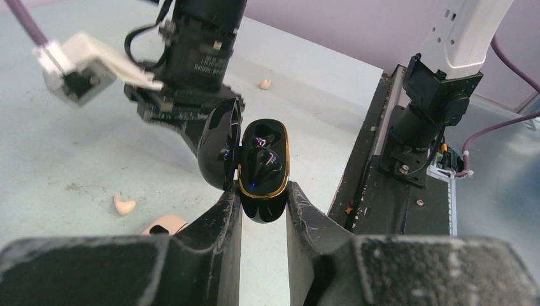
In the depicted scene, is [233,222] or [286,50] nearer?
[233,222]

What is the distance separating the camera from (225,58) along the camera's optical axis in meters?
0.24

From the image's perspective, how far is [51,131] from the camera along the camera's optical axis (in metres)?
0.35

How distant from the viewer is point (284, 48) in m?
0.64

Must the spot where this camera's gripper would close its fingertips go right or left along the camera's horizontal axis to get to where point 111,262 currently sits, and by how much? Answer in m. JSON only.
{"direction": "left", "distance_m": 0.017}

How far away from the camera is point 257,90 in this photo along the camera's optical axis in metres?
0.50

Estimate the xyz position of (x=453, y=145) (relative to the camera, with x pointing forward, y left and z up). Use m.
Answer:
(0.491, -0.327, 0.014)

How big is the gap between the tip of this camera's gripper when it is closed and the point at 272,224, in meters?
0.18

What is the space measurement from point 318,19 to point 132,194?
61.8cm

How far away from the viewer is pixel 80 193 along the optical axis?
11.78 inches

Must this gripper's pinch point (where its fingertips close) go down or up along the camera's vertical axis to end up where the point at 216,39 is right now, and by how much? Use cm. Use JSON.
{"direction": "up", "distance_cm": 11.4}

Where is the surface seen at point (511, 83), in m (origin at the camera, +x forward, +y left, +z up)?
(0.610, -0.540, 0.157)

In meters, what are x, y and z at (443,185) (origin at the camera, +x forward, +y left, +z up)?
(0.409, -0.258, -0.047)

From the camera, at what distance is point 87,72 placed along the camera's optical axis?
19.2 centimetres

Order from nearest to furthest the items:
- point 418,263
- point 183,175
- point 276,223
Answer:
point 418,263
point 276,223
point 183,175

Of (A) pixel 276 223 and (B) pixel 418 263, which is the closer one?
(B) pixel 418 263

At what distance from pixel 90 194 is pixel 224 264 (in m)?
0.30

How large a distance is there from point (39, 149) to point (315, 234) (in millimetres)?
390

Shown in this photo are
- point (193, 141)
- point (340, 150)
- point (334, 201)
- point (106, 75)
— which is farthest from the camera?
point (340, 150)

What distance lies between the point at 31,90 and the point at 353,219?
1.606 ft

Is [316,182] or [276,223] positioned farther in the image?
[316,182]

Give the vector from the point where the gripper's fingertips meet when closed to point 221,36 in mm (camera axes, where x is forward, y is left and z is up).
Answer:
(81, 40, 116)

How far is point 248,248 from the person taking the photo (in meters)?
0.29

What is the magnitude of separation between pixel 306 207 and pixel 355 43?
27.45 inches

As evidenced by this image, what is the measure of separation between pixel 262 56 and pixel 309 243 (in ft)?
1.90

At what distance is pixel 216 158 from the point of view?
0.11 m

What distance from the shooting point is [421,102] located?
38.3 cm
